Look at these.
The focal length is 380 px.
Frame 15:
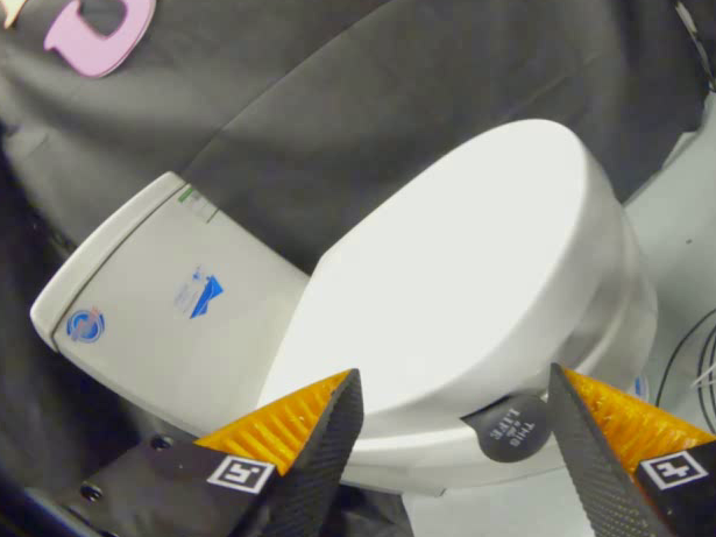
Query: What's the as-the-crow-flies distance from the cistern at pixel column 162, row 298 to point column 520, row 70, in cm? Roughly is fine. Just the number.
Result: 76
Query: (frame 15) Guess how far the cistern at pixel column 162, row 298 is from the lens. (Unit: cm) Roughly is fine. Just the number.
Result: 46
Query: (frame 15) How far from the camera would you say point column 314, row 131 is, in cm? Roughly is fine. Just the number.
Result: 68
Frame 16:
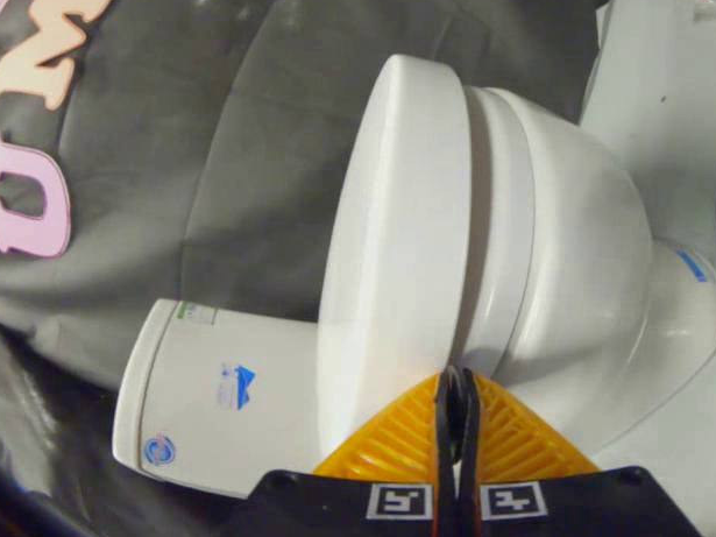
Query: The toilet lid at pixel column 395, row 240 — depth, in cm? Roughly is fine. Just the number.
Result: 13
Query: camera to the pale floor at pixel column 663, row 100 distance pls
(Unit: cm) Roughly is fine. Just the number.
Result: 42
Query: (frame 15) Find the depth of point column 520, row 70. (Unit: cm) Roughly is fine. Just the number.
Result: 59
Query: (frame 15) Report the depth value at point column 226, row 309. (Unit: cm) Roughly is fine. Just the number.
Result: 52
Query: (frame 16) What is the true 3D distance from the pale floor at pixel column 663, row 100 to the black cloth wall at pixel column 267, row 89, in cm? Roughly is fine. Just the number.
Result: 71
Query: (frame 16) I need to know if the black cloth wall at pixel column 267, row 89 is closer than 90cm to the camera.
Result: Yes
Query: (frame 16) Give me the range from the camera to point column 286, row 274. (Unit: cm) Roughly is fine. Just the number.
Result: 77
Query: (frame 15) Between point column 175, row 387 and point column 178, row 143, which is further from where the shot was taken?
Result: point column 178, row 143
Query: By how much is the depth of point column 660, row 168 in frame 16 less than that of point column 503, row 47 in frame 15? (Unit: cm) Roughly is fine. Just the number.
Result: 14
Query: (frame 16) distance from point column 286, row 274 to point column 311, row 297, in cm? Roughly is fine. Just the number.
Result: 8
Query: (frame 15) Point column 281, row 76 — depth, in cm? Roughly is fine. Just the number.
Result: 62
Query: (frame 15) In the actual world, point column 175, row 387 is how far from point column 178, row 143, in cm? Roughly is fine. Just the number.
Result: 54
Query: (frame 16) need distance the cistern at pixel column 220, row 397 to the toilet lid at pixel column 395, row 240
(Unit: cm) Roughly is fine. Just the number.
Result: 46
